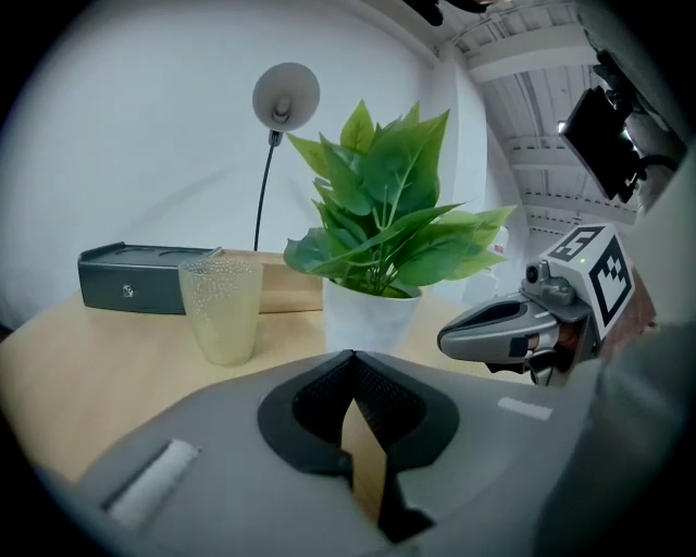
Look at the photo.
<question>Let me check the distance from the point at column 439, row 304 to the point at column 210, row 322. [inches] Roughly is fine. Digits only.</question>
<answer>21</answer>
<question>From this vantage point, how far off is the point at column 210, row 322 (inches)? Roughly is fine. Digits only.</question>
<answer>5</answer>
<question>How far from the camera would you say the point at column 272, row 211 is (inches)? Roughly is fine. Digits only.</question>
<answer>24</answer>
